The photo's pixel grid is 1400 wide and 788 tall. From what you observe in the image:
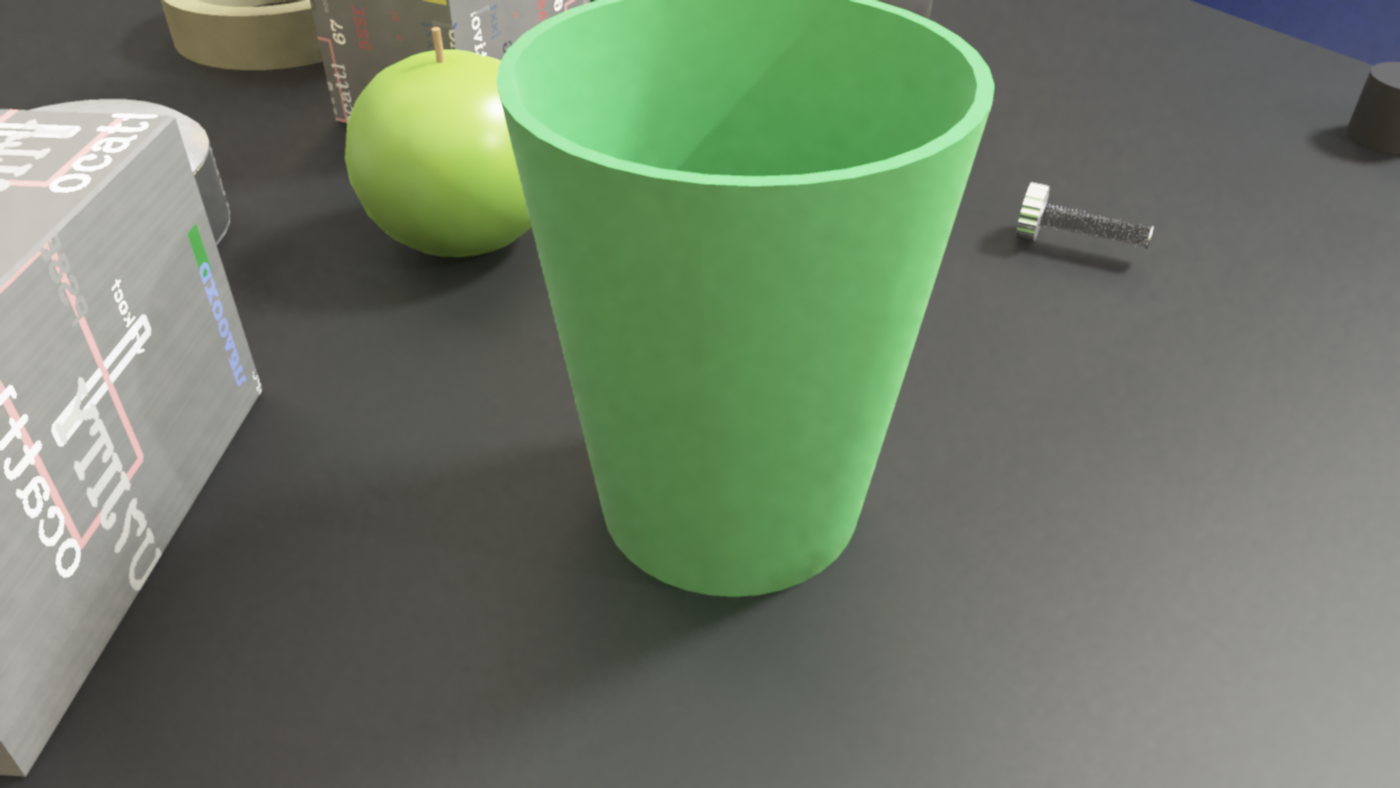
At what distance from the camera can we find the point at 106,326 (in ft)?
0.77

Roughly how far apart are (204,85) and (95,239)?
27.5 centimetres

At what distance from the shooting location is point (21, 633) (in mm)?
211

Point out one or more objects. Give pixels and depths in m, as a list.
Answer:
- cup (739, 281): 0.183 m

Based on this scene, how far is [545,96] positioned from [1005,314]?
17.6 centimetres

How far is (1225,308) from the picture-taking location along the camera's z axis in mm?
343

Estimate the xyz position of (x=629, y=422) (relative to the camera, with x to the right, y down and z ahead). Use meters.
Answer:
(-0.014, 0.006, 0.219)

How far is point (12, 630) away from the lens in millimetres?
208

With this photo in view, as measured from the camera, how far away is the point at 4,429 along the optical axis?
0.666 ft

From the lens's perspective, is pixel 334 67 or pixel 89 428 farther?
pixel 334 67

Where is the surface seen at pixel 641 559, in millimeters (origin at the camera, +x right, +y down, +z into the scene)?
(-14, 38, 254)

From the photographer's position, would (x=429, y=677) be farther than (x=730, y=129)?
No

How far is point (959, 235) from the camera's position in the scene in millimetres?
376

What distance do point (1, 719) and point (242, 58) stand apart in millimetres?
349

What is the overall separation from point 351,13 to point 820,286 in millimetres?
292

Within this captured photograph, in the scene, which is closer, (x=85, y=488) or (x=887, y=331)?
(x=887, y=331)

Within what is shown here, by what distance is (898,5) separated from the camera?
0.45 m

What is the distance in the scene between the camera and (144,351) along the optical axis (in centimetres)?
24.8
